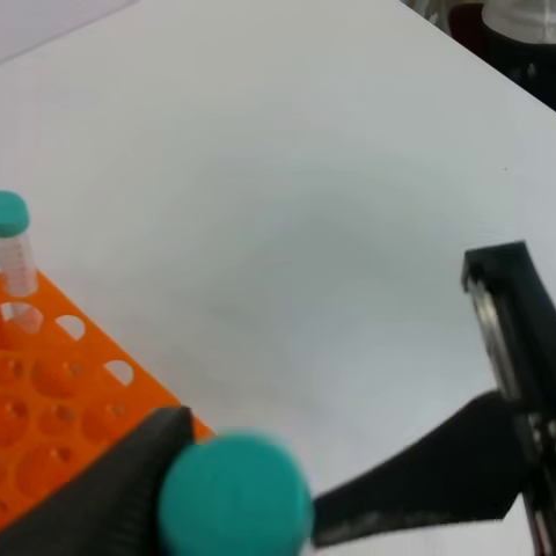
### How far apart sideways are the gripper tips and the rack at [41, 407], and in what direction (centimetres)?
15.5 left

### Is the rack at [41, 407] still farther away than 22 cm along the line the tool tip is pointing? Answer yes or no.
no

